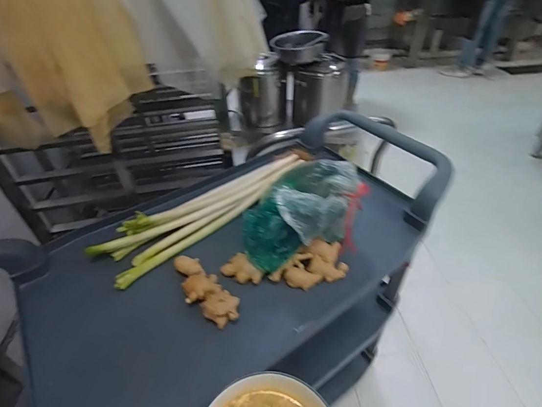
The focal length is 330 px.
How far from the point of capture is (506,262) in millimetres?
1803

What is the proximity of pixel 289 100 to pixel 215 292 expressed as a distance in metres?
2.083

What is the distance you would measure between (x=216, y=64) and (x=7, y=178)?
0.640 metres

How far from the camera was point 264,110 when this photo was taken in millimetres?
2437

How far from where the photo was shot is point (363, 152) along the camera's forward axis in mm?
2346

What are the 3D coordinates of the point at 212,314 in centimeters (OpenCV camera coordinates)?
(-10.5, 19.8, 58.2)

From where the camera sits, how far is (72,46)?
2.074ft

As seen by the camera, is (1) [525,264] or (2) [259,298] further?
(1) [525,264]

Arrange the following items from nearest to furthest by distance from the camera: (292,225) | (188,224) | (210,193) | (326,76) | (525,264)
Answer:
(292,225) < (188,224) < (210,193) < (525,264) < (326,76)

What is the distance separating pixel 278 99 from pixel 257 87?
0.232 meters

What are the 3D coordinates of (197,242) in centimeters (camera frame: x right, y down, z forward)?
(-17.1, 9.1, 75.7)

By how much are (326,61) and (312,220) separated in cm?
192.0

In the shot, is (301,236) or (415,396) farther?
(415,396)

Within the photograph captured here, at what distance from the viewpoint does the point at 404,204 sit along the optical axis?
771 mm

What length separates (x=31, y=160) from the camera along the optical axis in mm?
1068

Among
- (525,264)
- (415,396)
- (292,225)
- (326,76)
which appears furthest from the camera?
(326,76)

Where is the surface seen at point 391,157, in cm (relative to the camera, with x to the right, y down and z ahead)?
(61.3, -23.6, 166.0)

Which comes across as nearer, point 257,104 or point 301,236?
point 301,236

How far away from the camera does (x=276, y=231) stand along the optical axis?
645 mm

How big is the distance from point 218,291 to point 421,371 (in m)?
1.088

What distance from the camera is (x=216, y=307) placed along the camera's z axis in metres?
0.584

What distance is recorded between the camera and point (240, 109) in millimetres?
2477

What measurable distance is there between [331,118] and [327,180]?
1.250 feet
